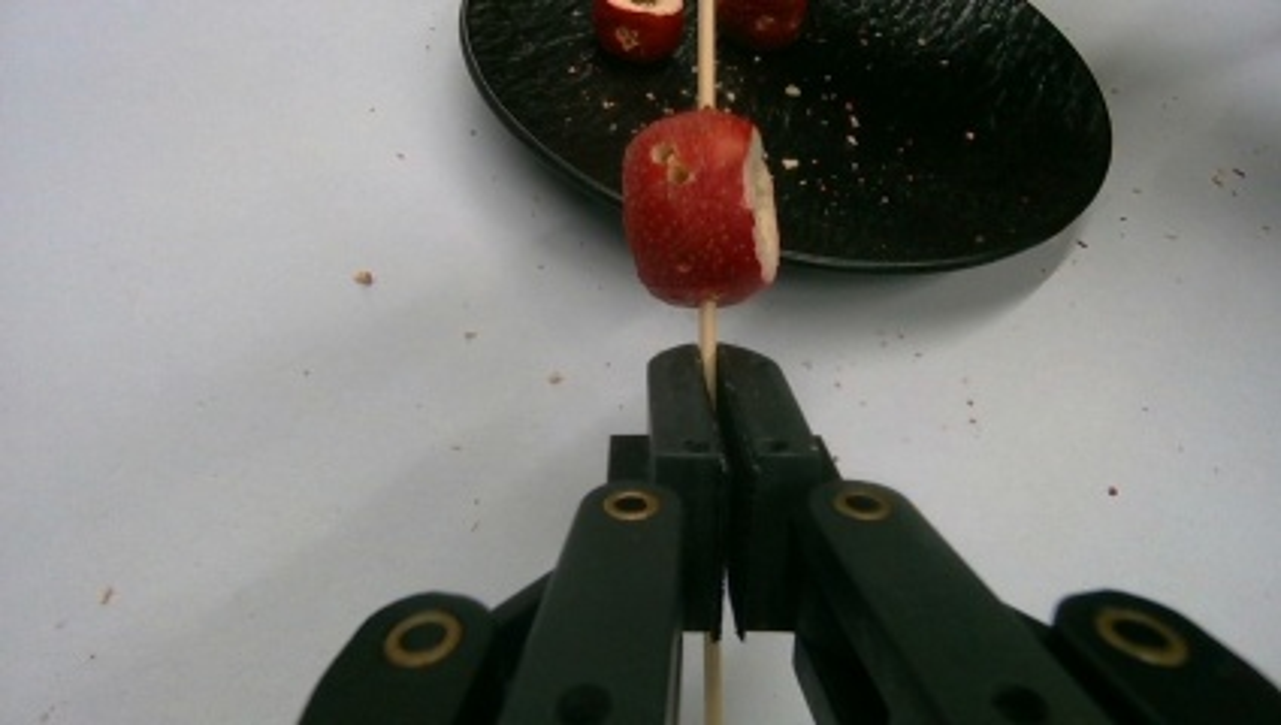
the red fruit at (699, 225) width (real) - 2 cm
est. distance the black plate at (926, 110) to the red fruit at (699, 225) - 18 cm
camera-nearest of the red fruit at (699, 225) and the black plate - The red fruit
